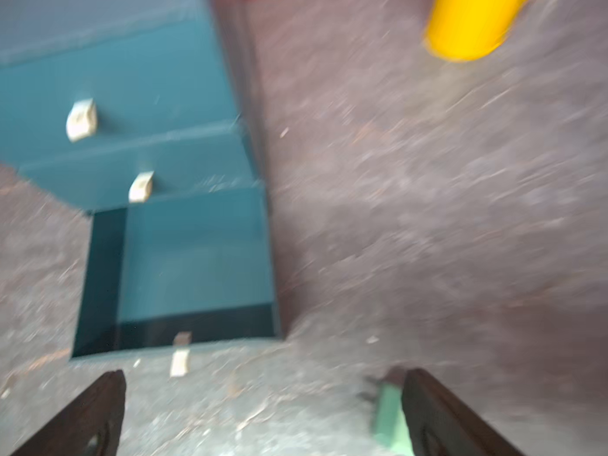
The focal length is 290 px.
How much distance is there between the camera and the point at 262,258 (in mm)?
316

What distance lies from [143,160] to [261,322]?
180mm

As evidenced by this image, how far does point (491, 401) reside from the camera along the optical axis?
270 millimetres

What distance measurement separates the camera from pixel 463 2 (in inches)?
14.01

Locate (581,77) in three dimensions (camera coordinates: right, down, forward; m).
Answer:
(0.311, -0.160, 0.385)

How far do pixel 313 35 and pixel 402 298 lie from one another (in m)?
0.37

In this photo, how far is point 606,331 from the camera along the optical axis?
0.29 meters

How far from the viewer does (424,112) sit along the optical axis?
0.38 meters

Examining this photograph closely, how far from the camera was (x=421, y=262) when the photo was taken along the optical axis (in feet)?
1.03

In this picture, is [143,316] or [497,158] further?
[497,158]

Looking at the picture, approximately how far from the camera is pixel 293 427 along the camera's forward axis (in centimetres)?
26.3

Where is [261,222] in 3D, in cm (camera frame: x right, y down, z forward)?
(-5.0, -0.6, 33.0)

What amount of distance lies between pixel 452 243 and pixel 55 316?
44.0cm

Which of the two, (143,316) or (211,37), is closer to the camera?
(211,37)

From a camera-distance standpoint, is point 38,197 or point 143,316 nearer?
point 143,316

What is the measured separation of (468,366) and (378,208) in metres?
0.15

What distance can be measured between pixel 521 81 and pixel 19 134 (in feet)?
1.66

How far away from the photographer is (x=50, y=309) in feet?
1.00

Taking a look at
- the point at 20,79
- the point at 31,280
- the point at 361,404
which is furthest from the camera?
the point at 31,280

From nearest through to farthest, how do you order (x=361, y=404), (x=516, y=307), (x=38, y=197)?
1. (x=361, y=404)
2. (x=516, y=307)
3. (x=38, y=197)

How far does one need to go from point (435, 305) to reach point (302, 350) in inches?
5.11

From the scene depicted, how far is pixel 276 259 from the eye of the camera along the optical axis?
1.045 ft

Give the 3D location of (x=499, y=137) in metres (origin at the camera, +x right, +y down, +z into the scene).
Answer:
(0.213, -0.094, 0.362)
